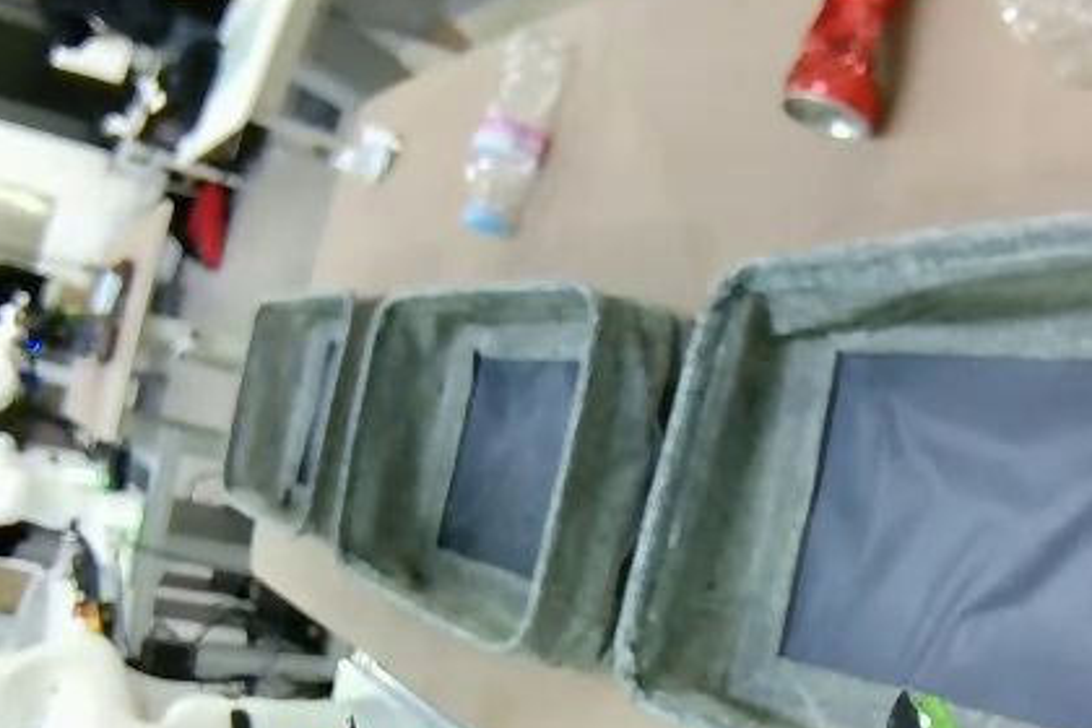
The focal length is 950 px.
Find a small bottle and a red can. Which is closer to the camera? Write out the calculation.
Small bottle: pixel (513, 139), depth ≈ 72.6 cm
Red can: pixel (838, 100), depth ≈ 45.8 cm
Compare the depths: 45.8 < 72.6
Answer: red can
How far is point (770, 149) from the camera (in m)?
0.546
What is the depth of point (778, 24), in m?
0.556
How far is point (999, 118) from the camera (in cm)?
42.2
